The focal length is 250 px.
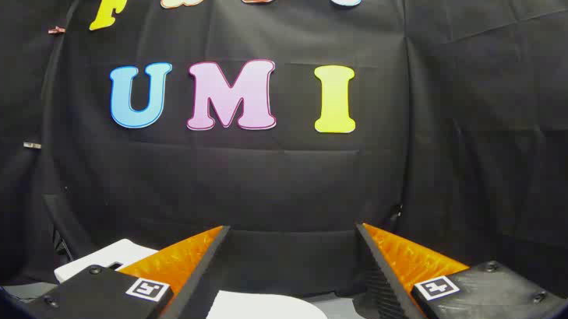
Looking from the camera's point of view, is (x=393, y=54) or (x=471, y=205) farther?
(x=393, y=54)

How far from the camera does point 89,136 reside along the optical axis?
0.956 m

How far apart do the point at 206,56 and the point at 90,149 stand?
2.587 feet

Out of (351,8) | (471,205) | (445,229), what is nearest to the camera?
(471,205)

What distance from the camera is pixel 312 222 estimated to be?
105.6cm

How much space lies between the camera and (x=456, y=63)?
0.734m

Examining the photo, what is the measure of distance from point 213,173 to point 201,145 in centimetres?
13.6

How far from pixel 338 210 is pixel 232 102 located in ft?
2.242

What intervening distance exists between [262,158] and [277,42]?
0.560 meters

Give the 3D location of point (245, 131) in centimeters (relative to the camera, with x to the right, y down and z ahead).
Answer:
(-15.2, -12.3, 98.7)

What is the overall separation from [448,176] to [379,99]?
1.572 feet

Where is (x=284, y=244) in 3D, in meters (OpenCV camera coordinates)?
(-0.001, 0.446, 1.075)

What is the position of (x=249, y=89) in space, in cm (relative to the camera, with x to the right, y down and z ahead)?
(-14.1, -32.0, 96.4)

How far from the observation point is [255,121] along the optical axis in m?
0.982

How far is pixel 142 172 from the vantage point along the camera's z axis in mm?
999

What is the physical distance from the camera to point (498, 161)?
1.994ft

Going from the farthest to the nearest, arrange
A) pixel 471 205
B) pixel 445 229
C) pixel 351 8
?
pixel 351 8 → pixel 445 229 → pixel 471 205

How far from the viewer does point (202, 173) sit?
100.7 centimetres

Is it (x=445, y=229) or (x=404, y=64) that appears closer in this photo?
(x=445, y=229)

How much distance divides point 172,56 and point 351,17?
0.844m

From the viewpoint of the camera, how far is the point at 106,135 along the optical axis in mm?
964

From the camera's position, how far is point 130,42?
0.906 m

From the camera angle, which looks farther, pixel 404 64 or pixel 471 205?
pixel 404 64
